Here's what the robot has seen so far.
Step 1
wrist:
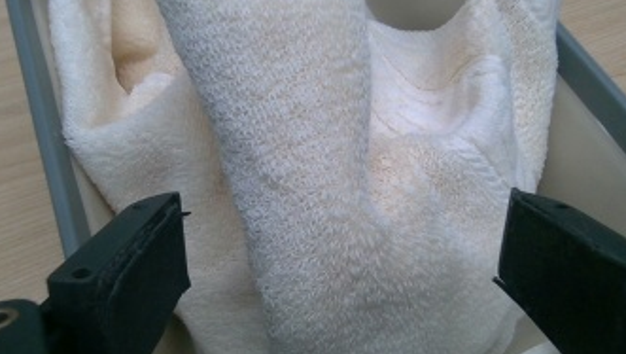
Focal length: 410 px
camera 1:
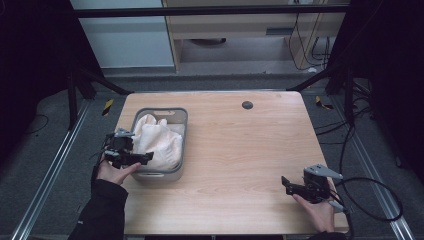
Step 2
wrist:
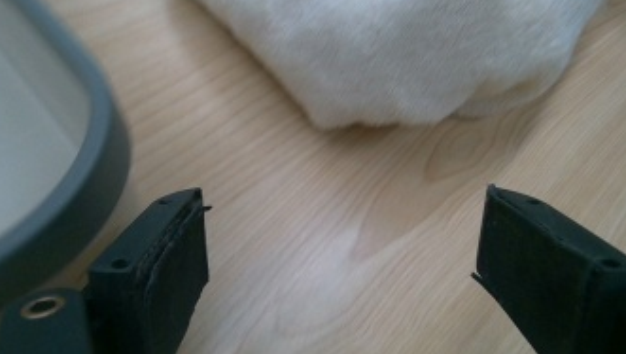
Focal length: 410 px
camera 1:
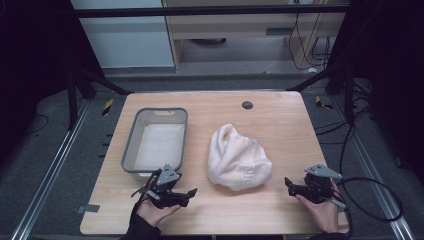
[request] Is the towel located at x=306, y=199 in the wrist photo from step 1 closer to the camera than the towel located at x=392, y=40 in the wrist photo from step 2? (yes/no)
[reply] Yes
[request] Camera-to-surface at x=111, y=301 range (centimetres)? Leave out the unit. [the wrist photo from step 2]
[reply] 6
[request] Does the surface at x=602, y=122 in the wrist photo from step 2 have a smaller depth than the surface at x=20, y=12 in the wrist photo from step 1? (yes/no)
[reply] No
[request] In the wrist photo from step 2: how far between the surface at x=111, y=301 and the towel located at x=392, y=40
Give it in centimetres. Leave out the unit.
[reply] 15
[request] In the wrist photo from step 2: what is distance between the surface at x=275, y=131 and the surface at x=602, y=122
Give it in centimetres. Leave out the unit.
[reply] 18
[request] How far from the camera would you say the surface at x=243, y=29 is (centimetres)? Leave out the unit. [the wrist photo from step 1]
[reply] 11
